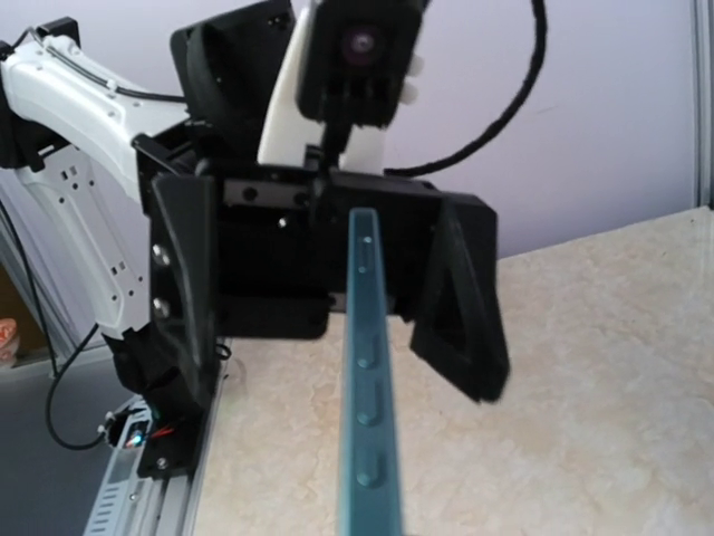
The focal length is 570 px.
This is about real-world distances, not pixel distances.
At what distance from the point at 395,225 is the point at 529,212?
634 millimetres

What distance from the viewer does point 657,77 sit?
70.8cm

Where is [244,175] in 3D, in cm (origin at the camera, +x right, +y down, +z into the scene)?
(-4.1, -3.5, 21.5)

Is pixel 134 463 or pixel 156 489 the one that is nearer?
pixel 156 489

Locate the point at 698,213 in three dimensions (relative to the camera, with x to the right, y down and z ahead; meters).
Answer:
(0.491, -0.077, 0.728)

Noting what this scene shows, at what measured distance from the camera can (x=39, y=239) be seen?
777mm

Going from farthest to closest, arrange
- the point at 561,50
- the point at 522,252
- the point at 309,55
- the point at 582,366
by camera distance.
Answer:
1. the point at 522,252
2. the point at 561,50
3. the point at 582,366
4. the point at 309,55

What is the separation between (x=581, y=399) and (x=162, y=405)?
45.4cm

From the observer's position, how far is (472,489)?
470mm

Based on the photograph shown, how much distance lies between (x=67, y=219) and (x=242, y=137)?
30.8 cm

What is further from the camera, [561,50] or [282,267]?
[561,50]

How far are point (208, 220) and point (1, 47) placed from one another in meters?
0.354

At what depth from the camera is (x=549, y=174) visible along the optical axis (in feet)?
2.537

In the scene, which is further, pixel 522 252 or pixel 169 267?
pixel 522 252

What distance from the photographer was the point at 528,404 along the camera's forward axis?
0.535 metres

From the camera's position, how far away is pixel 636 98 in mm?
722

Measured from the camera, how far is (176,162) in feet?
1.061

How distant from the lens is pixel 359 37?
174mm

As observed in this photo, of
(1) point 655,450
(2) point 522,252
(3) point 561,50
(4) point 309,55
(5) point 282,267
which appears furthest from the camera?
(2) point 522,252

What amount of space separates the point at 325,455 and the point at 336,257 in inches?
14.83

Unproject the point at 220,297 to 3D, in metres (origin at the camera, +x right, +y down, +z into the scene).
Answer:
(-0.051, 0.011, 0.217)

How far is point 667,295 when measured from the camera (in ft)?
1.991

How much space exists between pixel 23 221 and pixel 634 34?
0.891m
